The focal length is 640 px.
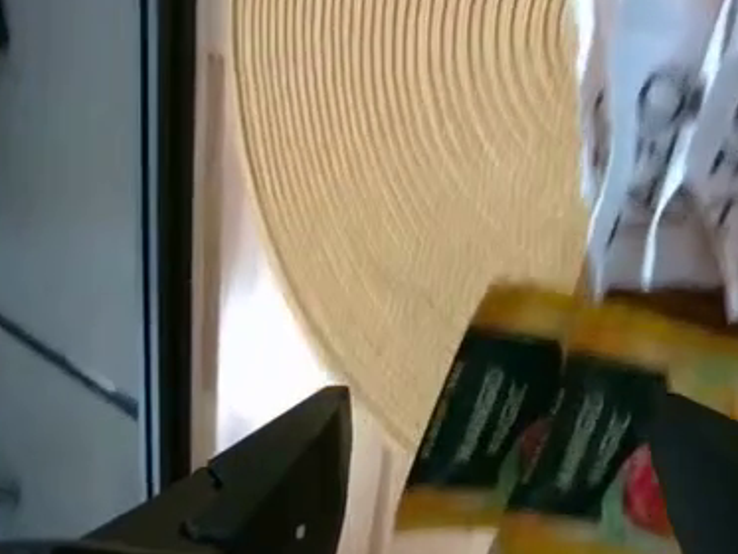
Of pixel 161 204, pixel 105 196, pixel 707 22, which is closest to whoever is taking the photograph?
pixel 707 22

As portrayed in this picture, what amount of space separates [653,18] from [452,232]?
13.1 cm

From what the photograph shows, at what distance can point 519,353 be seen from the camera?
0.473 ft

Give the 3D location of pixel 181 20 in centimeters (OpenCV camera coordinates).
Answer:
(-8.5, -11.8, 31.3)

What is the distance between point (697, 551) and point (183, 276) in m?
0.305

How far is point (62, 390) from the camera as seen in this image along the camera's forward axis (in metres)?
2.283

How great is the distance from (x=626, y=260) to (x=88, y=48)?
1.969 meters

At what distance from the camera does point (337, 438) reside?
3.60 inches

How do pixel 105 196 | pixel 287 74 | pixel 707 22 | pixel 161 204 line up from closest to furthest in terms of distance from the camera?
pixel 707 22 → pixel 287 74 → pixel 161 204 → pixel 105 196

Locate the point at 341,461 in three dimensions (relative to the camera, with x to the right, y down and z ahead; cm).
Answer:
(-0.4, 2.7, 9.5)

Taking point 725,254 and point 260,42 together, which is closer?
point 725,254

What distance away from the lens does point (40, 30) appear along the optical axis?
1.973 meters

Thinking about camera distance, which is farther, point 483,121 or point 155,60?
point 155,60

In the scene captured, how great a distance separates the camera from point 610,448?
14.3 centimetres

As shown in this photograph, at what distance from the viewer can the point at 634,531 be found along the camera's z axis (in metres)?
0.147

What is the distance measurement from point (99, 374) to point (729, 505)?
221.9 cm

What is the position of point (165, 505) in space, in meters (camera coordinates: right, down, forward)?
(-0.021, 0.023, 0.067)

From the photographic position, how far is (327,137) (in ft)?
0.896

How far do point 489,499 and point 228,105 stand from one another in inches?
8.97

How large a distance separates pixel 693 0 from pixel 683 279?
5.2 cm

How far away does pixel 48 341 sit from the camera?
2.287 metres

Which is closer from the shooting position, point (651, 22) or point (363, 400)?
point (651, 22)

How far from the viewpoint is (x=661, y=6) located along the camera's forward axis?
113mm
